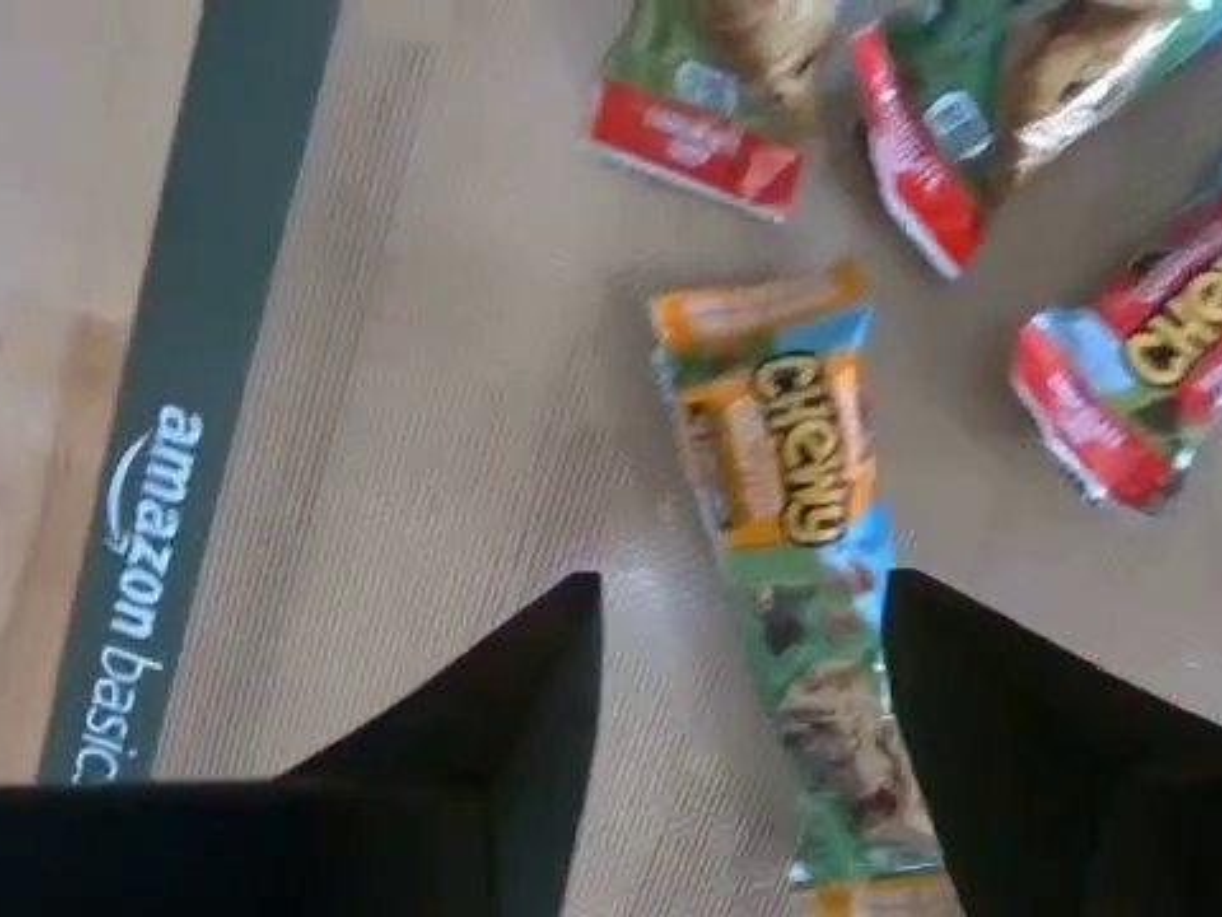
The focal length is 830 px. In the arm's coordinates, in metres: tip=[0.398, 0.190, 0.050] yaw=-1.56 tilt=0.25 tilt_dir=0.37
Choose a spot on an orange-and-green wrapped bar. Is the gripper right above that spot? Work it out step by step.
Orange-and-green wrapped bar: pixel (793, 551)
Going straight down, the gripper lands at: (741, 533)
Gap right in the picture ≈ 0.009 m
Gap up in the picture ≈ -0.002 m
Picture right, in the arm's axes = (cos(yaw), sin(yaw)) = (cos(-1.56), sin(-1.56)) = (0.011, -1.000)
Picture up, in the arm's axes = (-sin(yaw), cos(yaw)) = (1.000, 0.011)
Move = gap right · picture right + gap up · picture up = 0.009 · (0.011, -1.000) + (-0.002) · (1.000, 0.011) = (-0.002, -0.009) m
New position = tip + move = (0.398, 0.190) + (-0.002, -0.009) = (0.396, 0.181) m
Distance to move = √((-0.002)² + (-0.009)²) = 0.009 m
Lined up (within 0.02 m)? 0.009 < 0.02, so yes
